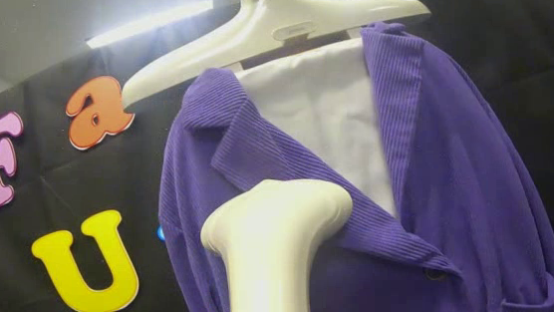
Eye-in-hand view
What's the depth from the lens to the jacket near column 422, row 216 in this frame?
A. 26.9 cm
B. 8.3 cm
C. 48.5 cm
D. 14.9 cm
A. 26.9 cm
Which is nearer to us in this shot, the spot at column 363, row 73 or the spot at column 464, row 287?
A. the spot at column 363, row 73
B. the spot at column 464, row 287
B. the spot at column 464, row 287
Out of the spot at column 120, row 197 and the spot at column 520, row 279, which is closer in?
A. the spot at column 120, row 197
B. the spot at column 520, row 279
B. the spot at column 520, row 279
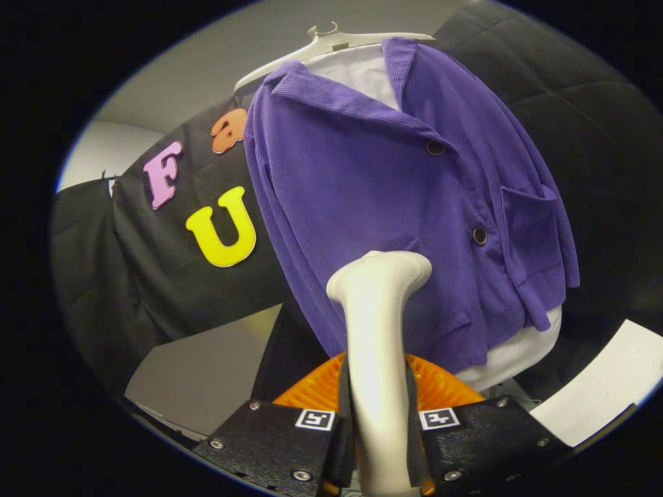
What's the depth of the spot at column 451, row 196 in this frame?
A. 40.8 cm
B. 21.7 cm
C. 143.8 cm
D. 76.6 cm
B. 21.7 cm
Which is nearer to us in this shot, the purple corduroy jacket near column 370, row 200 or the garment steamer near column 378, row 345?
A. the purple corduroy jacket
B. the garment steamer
B. the garment steamer
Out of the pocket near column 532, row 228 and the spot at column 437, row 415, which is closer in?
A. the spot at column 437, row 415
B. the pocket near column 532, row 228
A. the spot at column 437, row 415
